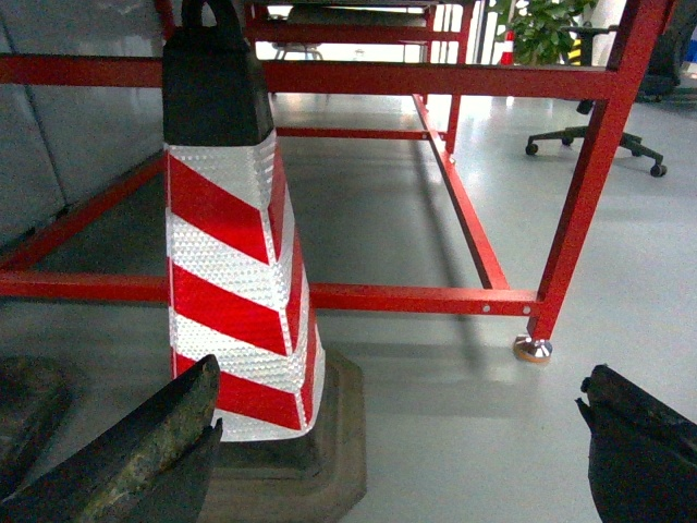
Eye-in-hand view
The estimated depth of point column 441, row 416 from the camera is thirty-one inches.
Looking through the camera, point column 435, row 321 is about forty-one inches away.
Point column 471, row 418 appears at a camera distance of thirty-one inches.
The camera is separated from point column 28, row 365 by thirty-one inches.
